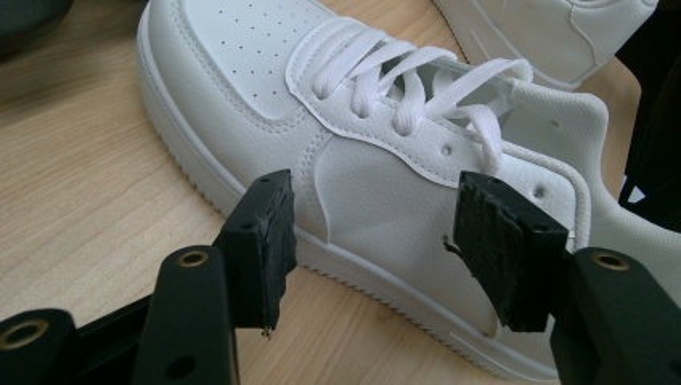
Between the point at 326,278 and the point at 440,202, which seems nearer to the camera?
the point at 440,202

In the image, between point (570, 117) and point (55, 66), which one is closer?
point (570, 117)

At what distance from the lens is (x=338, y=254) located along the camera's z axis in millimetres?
148

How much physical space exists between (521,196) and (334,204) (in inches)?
2.88

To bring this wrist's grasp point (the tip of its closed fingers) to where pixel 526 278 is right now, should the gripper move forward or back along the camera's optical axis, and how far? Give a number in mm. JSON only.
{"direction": "back", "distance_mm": 37}

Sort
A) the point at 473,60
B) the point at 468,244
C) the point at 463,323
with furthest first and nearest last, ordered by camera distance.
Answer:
the point at 473,60
the point at 463,323
the point at 468,244

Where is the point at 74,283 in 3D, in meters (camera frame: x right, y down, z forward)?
(-0.101, 0.034, 0.131)

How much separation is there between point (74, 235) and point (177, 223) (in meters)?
0.037

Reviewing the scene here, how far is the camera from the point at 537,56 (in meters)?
0.279

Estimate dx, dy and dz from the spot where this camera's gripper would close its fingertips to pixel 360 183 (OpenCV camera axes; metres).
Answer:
(-0.002, -0.005, 0.026)

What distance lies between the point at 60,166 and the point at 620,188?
16.33 inches

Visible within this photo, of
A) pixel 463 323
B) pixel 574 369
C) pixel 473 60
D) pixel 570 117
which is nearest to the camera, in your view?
pixel 574 369

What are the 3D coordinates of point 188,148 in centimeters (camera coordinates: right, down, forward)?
(-6.6, -1.9, 15.1)

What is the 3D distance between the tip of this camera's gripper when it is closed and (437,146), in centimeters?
2.8

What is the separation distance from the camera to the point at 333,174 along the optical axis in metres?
0.138

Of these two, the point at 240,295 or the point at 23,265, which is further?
the point at 23,265

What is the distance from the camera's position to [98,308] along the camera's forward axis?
131mm

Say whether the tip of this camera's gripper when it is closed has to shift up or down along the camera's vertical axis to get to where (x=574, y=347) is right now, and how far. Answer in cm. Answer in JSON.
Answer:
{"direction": "down", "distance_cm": 2.8}

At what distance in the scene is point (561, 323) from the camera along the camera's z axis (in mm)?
72

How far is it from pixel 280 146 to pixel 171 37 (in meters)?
0.068

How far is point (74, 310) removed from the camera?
0.421 ft

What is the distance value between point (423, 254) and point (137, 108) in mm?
150

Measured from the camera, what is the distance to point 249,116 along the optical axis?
140 mm

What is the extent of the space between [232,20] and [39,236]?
0.116 meters

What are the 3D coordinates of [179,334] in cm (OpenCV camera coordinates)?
(-2.4, 2.1, 5.1)

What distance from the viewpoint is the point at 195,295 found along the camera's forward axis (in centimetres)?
5.8

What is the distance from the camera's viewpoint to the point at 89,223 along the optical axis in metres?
0.141
